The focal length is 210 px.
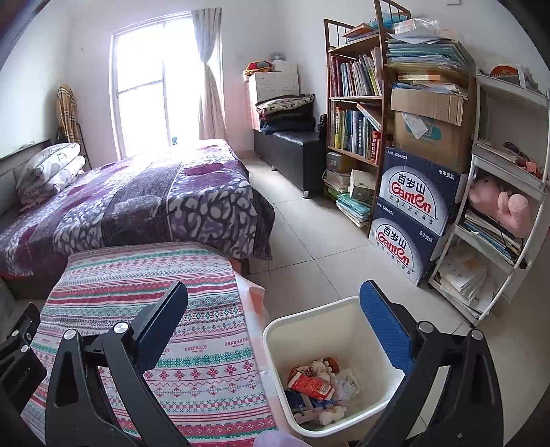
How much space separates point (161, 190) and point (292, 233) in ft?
2.16

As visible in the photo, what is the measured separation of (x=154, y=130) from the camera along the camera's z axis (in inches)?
85.54

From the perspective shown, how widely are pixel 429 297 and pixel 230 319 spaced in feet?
2.48

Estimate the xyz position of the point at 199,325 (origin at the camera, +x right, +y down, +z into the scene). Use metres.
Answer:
(-0.136, 0.182, 0.337)

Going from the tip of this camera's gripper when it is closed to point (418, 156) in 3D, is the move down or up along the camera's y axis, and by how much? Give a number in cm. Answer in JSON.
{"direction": "up", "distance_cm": 28.1}

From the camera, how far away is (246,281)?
18.05 inches

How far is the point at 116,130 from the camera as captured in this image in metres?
1.92

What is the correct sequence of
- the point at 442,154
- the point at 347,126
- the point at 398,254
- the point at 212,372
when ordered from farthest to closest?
the point at 347,126
the point at 398,254
the point at 442,154
the point at 212,372

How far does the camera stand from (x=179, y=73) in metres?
1.91

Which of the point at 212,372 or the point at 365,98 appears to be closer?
the point at 212,372

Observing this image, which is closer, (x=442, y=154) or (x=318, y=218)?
(x=442, y=154)

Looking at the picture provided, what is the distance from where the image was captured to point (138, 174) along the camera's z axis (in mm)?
937

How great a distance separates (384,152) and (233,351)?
2.899 feet

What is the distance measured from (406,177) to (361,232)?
1.402 feet

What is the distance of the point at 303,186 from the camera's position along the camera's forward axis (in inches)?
53.55

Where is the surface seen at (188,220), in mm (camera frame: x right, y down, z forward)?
(-266, -13, 612)

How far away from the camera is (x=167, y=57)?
172.9cm

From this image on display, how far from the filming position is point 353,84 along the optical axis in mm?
842

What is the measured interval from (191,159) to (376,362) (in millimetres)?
1186

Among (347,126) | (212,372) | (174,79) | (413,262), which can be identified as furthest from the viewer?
(174,79)

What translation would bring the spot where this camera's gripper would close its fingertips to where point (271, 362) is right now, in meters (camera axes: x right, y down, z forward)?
(-0.007, 0.176, 0.149)

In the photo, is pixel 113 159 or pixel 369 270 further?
pixel 113 159

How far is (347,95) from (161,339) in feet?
3.98

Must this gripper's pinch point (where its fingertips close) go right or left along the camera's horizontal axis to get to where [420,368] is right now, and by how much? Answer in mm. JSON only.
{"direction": "right", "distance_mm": 45}

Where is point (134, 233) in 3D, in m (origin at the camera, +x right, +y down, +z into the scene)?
(-0.445, 0.028, 0.566)

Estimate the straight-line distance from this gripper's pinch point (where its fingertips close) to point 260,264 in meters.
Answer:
0.77

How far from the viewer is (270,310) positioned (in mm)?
675
